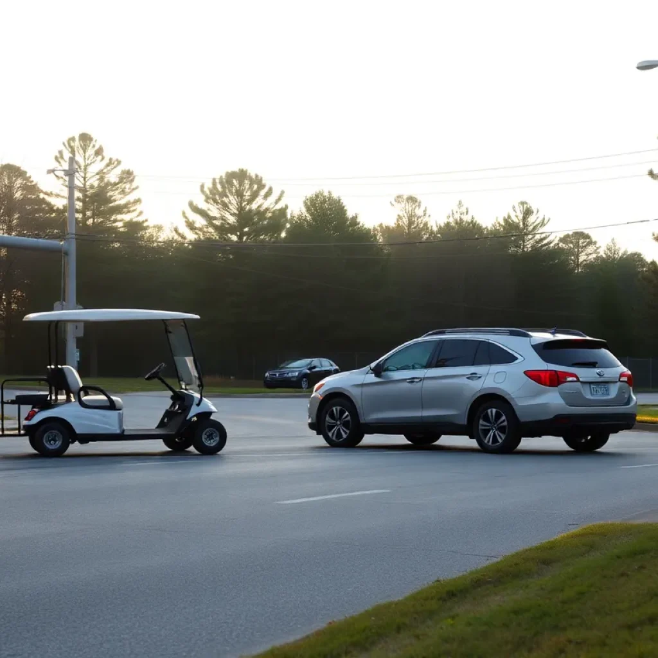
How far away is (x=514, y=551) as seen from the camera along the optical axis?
8.26 meters

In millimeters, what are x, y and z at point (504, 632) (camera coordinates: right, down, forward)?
(770, 1336, 5055)

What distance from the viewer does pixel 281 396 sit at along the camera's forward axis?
43.0 m

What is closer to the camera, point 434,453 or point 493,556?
point 493,556

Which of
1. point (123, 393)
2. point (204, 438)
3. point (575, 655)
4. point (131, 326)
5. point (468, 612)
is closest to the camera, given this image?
point (575, 655)

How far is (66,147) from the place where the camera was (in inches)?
3125

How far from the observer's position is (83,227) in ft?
253

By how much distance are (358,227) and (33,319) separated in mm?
62209

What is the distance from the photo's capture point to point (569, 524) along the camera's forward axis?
964cm

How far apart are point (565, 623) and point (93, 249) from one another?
238 feet

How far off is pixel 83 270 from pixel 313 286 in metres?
15.0

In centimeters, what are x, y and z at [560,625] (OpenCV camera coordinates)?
(103, 132, 512)

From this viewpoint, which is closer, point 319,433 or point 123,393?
point 319,433

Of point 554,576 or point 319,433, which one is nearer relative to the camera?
point 554,576

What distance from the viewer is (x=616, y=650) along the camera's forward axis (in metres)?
4.61

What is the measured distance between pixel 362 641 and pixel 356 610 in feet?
3.66

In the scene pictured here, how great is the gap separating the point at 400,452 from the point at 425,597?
37.3 ft

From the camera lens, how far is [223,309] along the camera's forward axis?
74.8 m

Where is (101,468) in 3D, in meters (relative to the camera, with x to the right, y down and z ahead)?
(-2.92, 1.79, 14.77)

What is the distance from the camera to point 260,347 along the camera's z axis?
76.7m

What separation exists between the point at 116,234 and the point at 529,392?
2542 inches

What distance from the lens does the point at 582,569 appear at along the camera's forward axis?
21.2 feet

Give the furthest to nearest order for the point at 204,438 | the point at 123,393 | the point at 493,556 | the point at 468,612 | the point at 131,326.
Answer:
1. the point at 131,326
2. the point at 123,393
3. the point at 204,438
4. the point at 493,556
5. the point at 468,612
